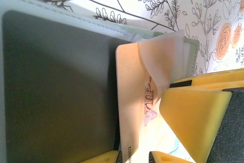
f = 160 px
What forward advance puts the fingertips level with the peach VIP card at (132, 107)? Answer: 0.6 centimetres
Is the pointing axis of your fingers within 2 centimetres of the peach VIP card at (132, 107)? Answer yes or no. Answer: no
